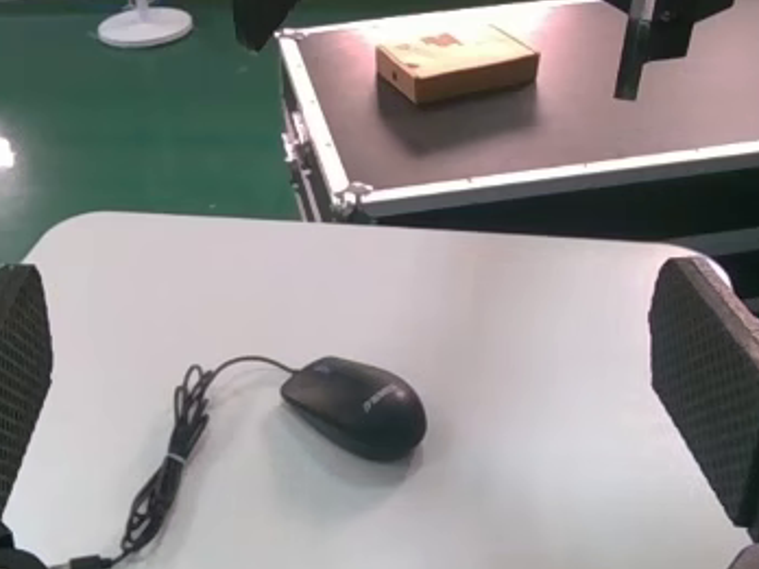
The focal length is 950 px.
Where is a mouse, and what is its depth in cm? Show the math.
Pixel: (358, 404)
Opposite edges: (304, 368), (417, 443)
Apparent size = √((417 - 304)² + (443 - 368)²) = 136 px
True size ≈ 9.2 cm
Distance from the camera = focal length × true size / apparent size = 950 × 9.2 / 136 = 64.3 cm
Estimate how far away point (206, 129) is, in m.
2.93
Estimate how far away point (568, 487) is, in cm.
57.7
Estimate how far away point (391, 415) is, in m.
0.60
